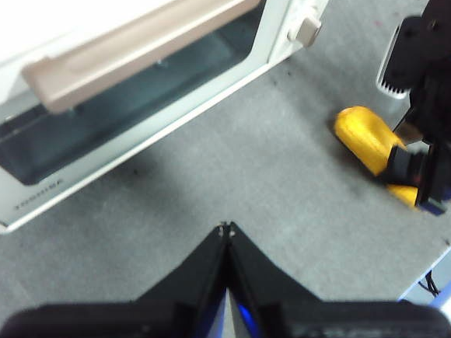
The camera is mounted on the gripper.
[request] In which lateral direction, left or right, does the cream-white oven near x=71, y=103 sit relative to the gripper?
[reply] left
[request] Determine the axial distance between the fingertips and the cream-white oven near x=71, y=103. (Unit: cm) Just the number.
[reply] 7
